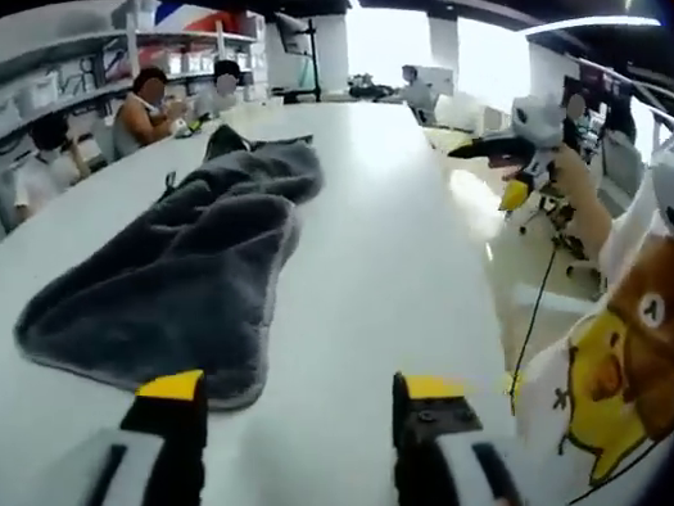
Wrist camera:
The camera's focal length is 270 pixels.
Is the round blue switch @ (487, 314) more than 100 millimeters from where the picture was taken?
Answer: not in frame
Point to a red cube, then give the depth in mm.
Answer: not in view
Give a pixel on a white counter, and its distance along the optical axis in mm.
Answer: (371, 292), 254 millimeters
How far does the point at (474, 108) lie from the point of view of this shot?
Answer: 4756 millimeters
